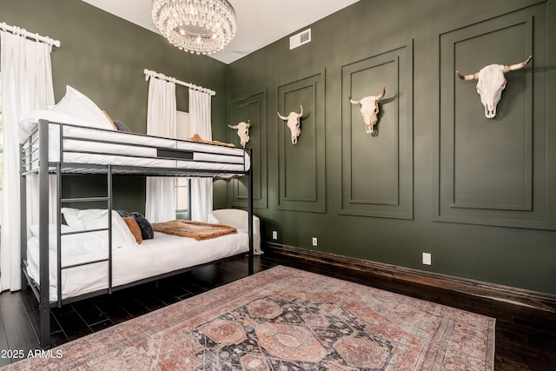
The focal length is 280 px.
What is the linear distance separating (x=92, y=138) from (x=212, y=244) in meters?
1.51

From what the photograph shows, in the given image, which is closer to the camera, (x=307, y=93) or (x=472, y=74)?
(x=472, y=74)

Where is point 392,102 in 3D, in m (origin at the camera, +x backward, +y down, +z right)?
(-3.32, -1.01, 1.38)

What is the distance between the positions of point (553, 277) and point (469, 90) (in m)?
1.88

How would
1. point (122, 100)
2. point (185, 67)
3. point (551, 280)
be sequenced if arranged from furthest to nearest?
point (185, 67) → point (122, 100) → point (551, 280)

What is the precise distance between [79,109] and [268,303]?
242 centimetres

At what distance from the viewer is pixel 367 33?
3.54 m

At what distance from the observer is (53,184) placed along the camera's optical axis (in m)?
3.17

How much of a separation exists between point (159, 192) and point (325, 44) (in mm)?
3258

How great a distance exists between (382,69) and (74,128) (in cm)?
327

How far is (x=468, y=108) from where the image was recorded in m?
2.80

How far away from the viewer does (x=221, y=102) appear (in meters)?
5.21

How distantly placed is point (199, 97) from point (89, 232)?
3.18 metres

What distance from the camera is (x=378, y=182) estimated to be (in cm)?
345

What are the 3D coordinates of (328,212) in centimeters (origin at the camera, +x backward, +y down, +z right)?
(-392, 38, 72)

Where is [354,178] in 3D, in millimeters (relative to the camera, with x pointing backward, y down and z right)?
(-3652, -92, 1021)

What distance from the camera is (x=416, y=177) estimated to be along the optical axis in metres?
3.14

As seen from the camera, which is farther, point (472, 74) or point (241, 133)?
point (241, 133)

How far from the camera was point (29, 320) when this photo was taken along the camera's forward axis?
2215mm

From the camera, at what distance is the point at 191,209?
4.57 metres

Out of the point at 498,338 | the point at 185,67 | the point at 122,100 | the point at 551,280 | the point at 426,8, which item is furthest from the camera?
the point at 185,67

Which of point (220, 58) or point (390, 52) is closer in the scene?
point (390, 52)

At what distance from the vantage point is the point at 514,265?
2.60 metres
